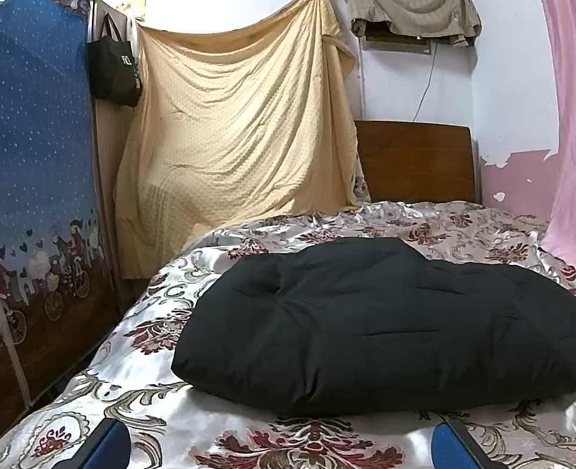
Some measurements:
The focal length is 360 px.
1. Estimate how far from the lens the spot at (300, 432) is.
About 28 centimetres
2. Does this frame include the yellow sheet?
Yes
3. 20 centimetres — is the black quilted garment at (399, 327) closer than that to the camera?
No
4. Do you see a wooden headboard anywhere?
Yes
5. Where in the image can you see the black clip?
Black clip not found
